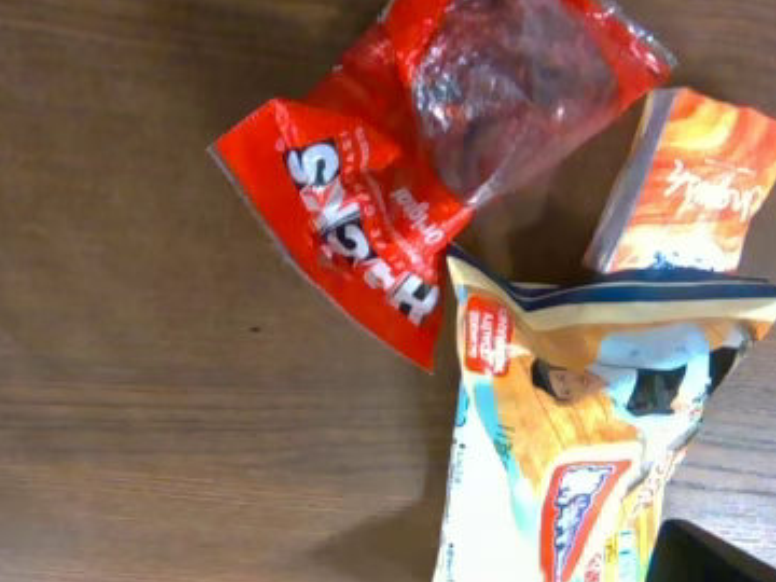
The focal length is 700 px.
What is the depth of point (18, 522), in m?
0.309
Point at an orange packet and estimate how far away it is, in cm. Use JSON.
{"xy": [712, 149], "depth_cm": 25.6}
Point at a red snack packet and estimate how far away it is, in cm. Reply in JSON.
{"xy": [503, 63], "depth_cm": 24.2}
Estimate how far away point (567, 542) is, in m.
0.255
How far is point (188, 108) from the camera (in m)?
0.278
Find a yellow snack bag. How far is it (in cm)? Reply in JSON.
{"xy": [598, 361], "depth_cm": 24.7}
